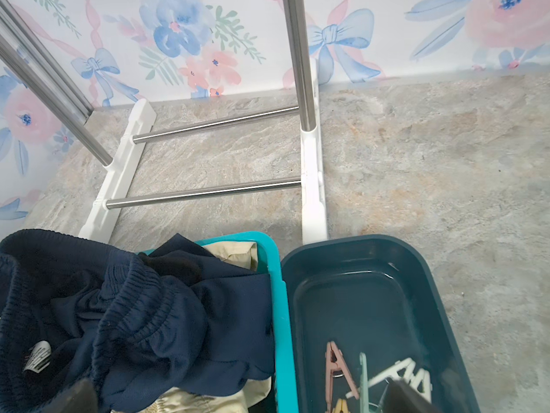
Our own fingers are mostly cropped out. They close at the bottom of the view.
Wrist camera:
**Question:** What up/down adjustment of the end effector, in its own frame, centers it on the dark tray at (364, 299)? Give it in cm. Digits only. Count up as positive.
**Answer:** -14.8

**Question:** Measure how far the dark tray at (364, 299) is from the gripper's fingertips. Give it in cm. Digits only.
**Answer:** 31.0

